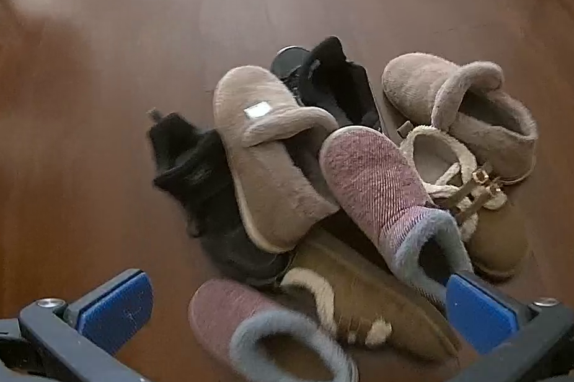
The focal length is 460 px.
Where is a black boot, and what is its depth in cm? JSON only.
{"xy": [191, 163], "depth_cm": 54.4}
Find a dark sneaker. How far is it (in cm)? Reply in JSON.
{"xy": [322, 80], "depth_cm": 62.1}
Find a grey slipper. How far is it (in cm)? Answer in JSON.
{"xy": [467, 102], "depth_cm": 62.4}
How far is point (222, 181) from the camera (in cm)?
58.1
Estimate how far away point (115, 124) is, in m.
0.824
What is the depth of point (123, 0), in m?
1.013
